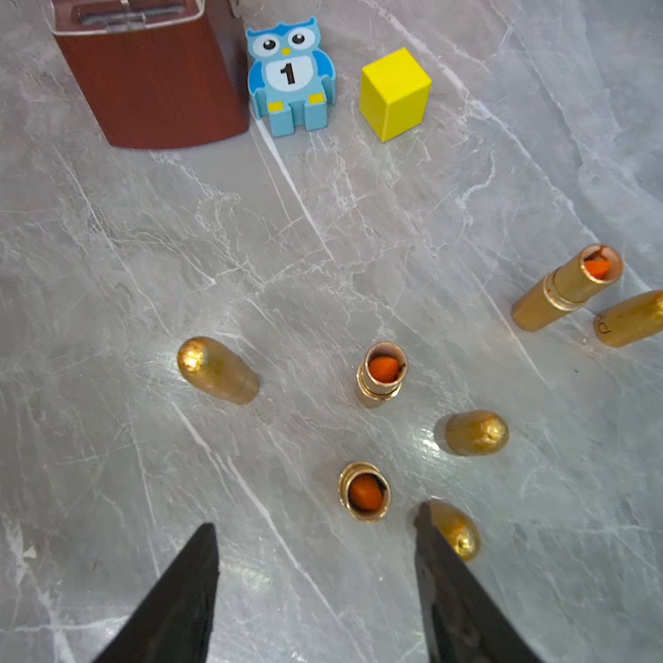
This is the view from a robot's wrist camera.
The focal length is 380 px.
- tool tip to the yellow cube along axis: 18.2 centimetres.
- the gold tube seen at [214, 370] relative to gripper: 3.8 centimetres left, 1.4 centimetres up, 5.4 centimetres forward.
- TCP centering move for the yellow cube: 4.1 centimetres right, 10.3 centimetres up.
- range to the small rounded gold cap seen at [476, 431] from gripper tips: 9.1 centimetres.
